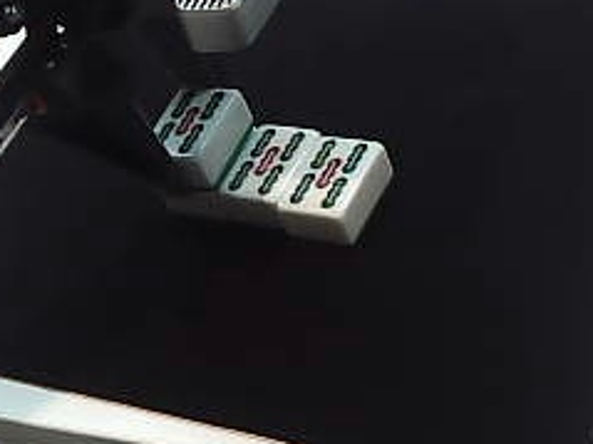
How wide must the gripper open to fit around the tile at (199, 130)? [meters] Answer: 0.04 meters
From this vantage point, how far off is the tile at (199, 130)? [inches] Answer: 19 inches
